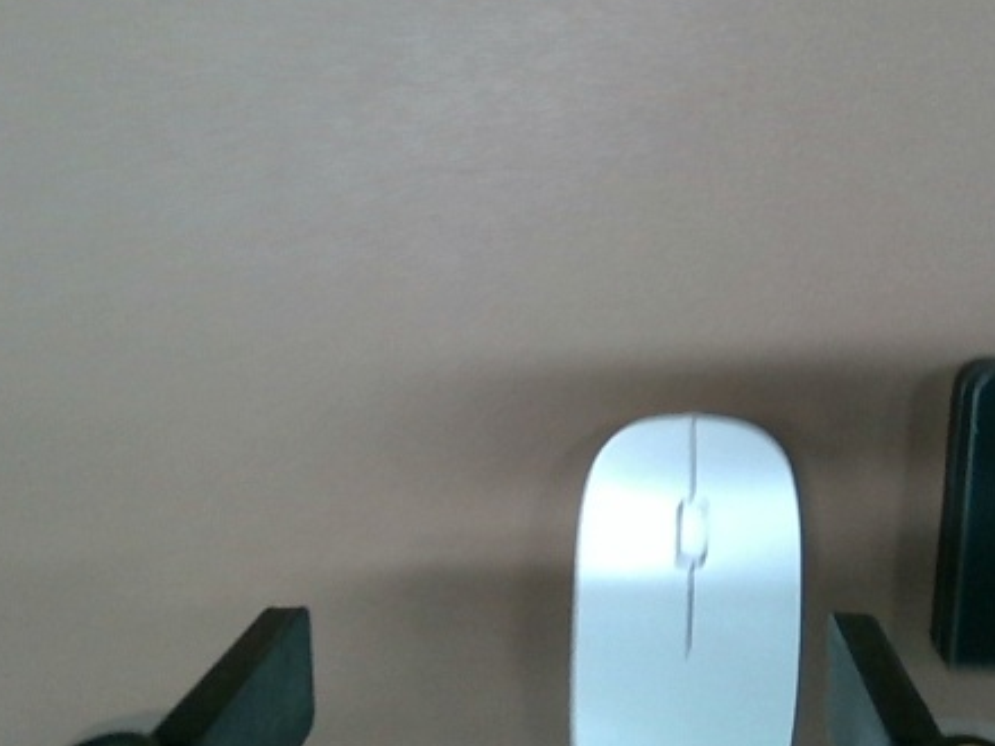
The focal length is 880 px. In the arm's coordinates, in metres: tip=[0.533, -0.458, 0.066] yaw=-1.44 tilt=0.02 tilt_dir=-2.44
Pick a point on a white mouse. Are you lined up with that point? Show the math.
White mouse: pixel (690, 643)
Where the gripper would land: (584, 518)
Error right in the picture ≈ 0.026 m
Error up in the picture ≈ -0.032 m
Picture right, in the arm's axes = (cos(yaw), sin(yaw)) = (cos(-1.44), sin(-1.44)) = (0.130, -0.991)
Picture up, in the arm's axes = (-sin(yaw), cos(yaw)) = (0.991, 0.130)
Move = error right × picture right + error up × picture up = 0.026 × (0.130, -0.991) + (-0.032) × (0.991, 0.130) = (-0.028, -0.030) m
New position = tip + move = (0.533, -0.458) + (-0.028, -0.030) = (0.505, -0.488) m
Length of the move = √((-0.028)² + (-0.030)²) = 0.041 m
Lined up (within 0.02 m)? 0.041 ≥ 0.02, so no
